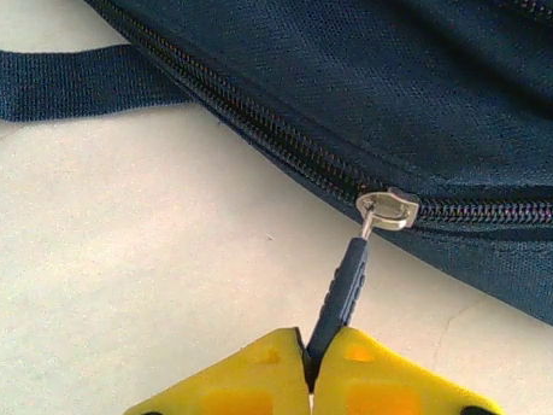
For this photo, is pixel (x=184, y=193) or pixel (x=395, y=392) closer to the camera? pixel (x=395, y=392)
Please report the distance between the lens and pixel (x=354, y=262). Answer in mm. 101
Report the point-to-point distance between pixel (x=471, y=175) and pixel (x=12, y=282). Answer in mm. 123
Of the two, pixel (x=74, y=358) and pixel (x=471, y=175), which is closest to the camera? pixel (x=471, y=175)
